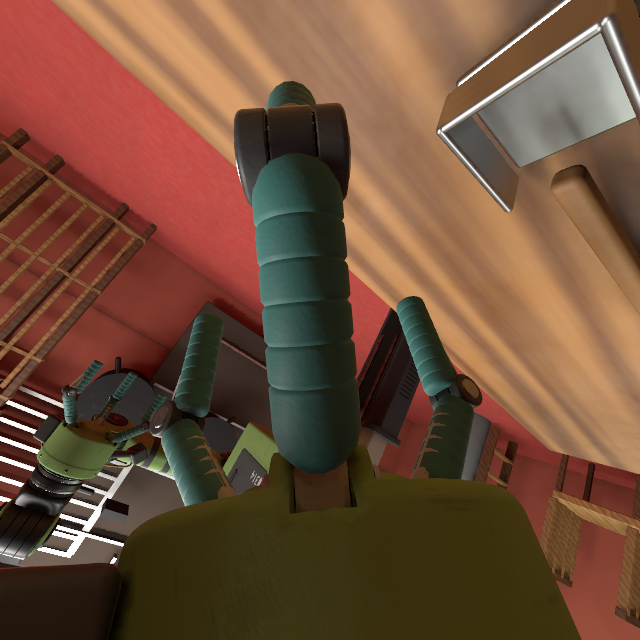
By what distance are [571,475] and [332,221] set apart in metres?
4.417

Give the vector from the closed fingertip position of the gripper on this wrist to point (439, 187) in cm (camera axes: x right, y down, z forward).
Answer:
(8.2, -6.2, 6.3)

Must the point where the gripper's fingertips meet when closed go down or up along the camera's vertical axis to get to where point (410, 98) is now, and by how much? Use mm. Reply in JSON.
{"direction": "up", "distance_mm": 92}

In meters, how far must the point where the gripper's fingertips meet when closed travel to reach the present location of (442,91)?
0.112

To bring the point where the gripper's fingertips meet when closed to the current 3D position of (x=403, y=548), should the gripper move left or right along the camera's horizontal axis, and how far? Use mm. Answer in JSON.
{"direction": "right", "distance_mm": 16}

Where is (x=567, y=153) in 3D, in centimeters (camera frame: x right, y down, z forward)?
(11.8, -8.0, 14.5)

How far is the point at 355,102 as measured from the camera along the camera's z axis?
17.3 centimetres

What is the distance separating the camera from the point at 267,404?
11.954ft

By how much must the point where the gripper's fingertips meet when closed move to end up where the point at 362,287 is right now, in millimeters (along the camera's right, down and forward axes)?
(284, -190, 1857)

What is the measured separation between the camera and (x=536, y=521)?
3182 millimetres

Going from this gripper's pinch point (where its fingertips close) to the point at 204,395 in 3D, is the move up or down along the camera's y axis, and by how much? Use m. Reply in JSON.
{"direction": "down", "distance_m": 0.053}

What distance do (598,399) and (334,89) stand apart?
1.253 feet

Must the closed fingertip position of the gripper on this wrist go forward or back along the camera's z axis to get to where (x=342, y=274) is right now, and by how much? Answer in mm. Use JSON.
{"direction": "back", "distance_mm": 88}

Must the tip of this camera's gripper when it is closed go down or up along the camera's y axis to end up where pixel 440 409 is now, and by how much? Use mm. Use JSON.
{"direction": "down", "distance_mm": 56}

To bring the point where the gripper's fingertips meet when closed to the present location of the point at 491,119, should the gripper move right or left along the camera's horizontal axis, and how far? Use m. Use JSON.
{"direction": "right", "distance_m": 0.084}

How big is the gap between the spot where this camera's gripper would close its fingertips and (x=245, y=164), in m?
0.089

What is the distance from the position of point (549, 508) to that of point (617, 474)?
0.887 metres

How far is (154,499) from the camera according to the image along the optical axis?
3.003 m

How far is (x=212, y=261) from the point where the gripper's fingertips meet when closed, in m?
3.063

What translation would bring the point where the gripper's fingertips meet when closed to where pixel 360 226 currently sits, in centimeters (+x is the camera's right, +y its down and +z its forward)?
(4.1, -5.8, 13.1)
